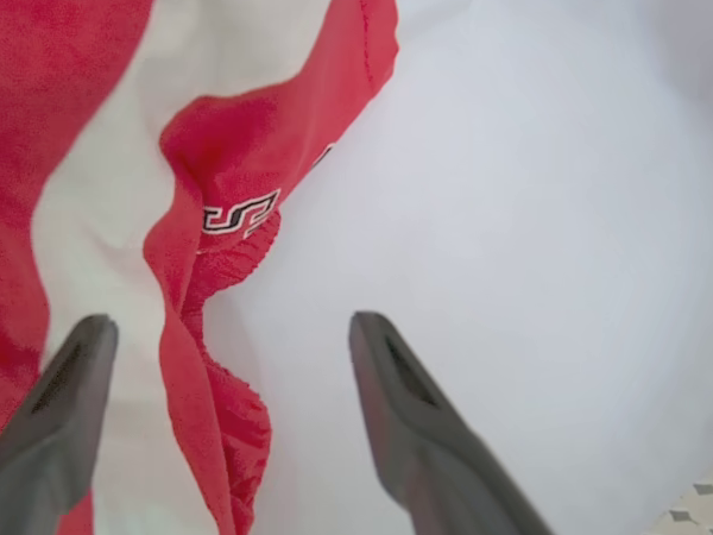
How far is pixel 566,268 from where the picture was taken? Tell me briefly. -> Looks like 0.226 m.
Looking at this photo, what's the depth of pixel 635,211? Tell me briefly. -> Roughly 0.229 m from the viewpoint.
Is distance camera to pixel 698,7 smaller than 0.3 m? Yes or no? -> yes
How far off is pixel 567,73 from whoever took this picture? Tell me briefly. -> 0.227 m from the camera.
How far off is pixel 555,366 from whoever took this picture? Tell me briefly. -> The depth is 0.223 m.
From where this photo was taken, how far away is pixel 581,420? Tell me briefly. -> Close to 0.222 m.
